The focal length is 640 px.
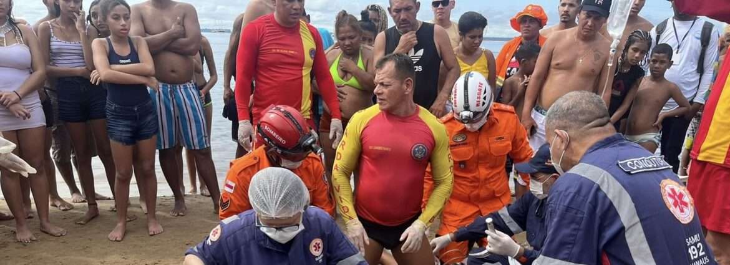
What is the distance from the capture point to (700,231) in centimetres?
255

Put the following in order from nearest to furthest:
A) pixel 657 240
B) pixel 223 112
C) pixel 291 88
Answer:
pixel 657 240, pixel 291 88, pixel 223 112

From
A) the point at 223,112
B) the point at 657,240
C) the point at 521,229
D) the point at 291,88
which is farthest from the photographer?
the point at 223,112

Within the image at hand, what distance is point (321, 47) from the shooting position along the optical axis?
5066mm

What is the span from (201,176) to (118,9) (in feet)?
6.54

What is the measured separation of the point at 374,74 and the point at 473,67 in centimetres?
100

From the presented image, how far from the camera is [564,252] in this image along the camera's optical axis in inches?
94.8

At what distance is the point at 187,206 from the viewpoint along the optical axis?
6543mm

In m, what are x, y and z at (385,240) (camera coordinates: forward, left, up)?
(4.04, -0.13, -0.68)

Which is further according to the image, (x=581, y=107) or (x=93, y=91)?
(x=93, y=91)

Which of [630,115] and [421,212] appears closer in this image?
[421,212]

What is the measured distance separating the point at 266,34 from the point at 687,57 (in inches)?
161

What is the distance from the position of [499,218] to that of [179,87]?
3343mm

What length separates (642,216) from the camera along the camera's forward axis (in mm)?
2342

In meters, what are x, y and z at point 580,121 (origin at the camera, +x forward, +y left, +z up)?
(2.62, -0.88, 0.04)

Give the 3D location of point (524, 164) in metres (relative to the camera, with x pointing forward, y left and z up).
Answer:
(3.74, -0.93, -0.19)

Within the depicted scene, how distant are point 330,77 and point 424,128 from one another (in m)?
1.41

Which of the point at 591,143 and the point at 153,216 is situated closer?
the point at 591,143

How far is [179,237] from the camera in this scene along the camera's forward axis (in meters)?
5.48

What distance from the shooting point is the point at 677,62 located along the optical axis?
6.21 metres

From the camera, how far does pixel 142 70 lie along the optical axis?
5176mm

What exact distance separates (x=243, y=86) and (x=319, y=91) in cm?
71

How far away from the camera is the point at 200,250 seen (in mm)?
2877
